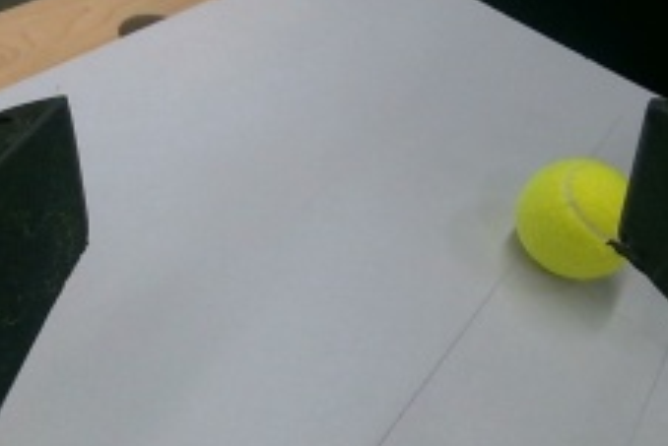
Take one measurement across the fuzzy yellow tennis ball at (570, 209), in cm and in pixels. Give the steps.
Real size ≈ 6.6 cm
Opposite edges: (570, 158), (570, 279)
Apparent size = 279 - 158 = 121 px
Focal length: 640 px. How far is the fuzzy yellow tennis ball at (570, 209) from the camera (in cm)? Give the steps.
Depth = focal length × real size / apparent size = 640 × 6.6 / 121 = 34.9 cm
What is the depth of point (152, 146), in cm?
38.2
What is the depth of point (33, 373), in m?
0.275
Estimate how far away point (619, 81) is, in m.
0.544
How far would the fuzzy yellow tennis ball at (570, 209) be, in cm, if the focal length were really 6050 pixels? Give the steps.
Depth = focal length × real size / apparent size = 6050 × 6.6 / 121 = 330.0 cm
